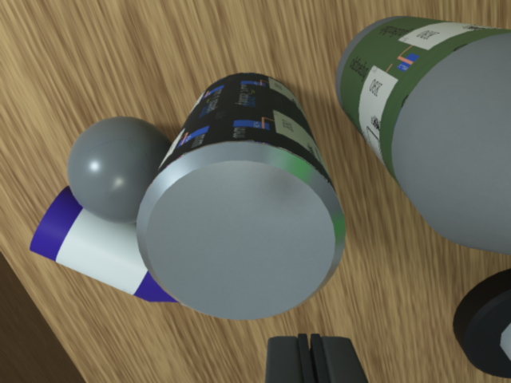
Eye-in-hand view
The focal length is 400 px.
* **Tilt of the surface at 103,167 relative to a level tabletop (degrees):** 23
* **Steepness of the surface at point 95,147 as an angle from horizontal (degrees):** 49
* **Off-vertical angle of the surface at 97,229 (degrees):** 39
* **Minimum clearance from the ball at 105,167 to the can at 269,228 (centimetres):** 0.5
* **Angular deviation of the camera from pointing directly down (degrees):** 26
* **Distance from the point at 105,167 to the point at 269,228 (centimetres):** 10.0
